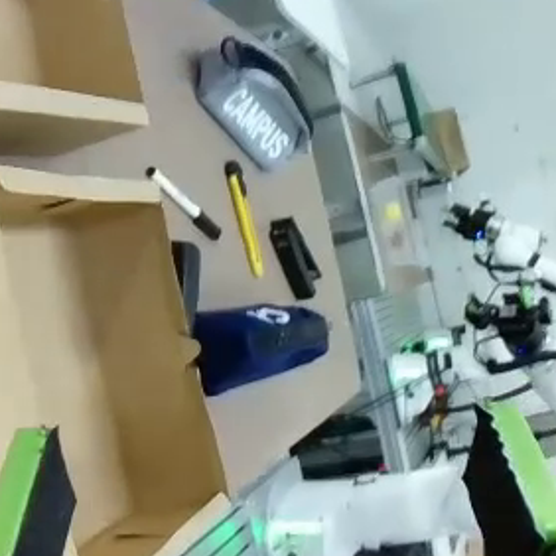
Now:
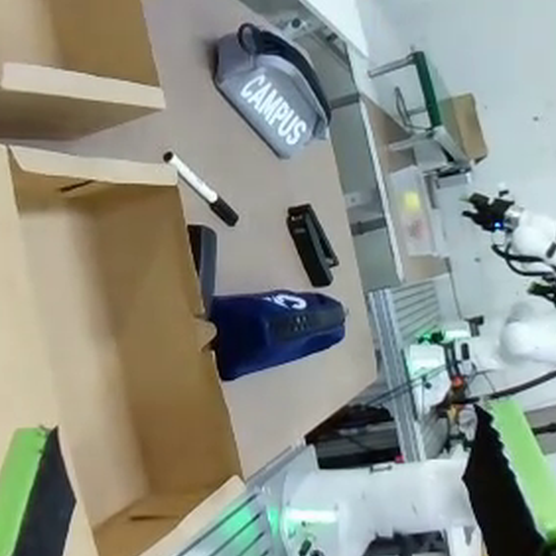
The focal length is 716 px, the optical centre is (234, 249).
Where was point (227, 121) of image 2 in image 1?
[210, 135]
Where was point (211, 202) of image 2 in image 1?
[195, 217]
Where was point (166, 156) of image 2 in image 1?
[149, 172]
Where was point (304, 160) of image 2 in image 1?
[286, 173]
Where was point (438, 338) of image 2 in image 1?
[421, 347]
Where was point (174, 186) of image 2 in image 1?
[157, 202]
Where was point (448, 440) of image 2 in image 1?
[431, 449]
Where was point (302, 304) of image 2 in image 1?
[286, 318]
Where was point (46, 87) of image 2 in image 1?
[29, 105]
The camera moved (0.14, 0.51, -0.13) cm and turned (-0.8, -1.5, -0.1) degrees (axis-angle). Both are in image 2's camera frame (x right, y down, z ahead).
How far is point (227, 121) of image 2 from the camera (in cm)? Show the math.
Same point in image 1: (210, 135)
Lens distortion: small
Corrected for the turn = (210, 135) rotated by (0.8, 1.5, 0.1) degrees = (229, 125)
Parallax in y = 125 − 121 = 4 px, too small to triangulate
Depth by eye ≈ 84.2 cm
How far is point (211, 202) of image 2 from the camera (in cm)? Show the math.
Same point in image 1: (195, 217)
Lens distortion: small
Corrected for the turn = (195, 217) rotated by (0.8, 1.5, 0.1) degrees = (214, 207)
Parallax in y = 207 − 202 = 5 px, too small to triangulate
Depth by eye ≈ 75.2 cm
